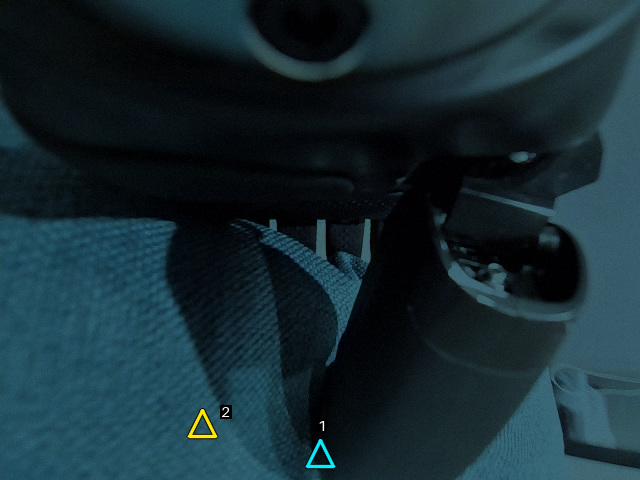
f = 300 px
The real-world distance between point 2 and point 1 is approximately 3.5cm.
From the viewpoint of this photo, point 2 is 6.0cm away.
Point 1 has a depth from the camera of 7.9cm.
